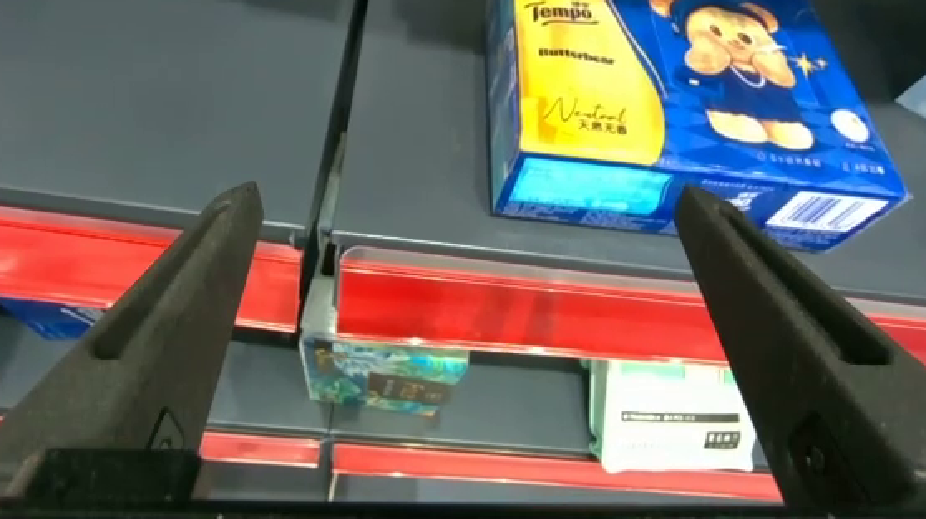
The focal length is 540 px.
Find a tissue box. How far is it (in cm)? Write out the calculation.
Location: (384, 377)
Opposite edges: (304, 367), (454, 383)
Apparent span = sqrt((454 - 304)^2 + (383 - 367)^2) = 151 px
Physical span ≈ 14.2 cm
Distance from the camera = focal length * physical span / apparent span = 540 * 14.2 / 151 = 50.8 cm
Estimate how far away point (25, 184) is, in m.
0.211
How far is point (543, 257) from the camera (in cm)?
23.5
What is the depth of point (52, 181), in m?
0.214
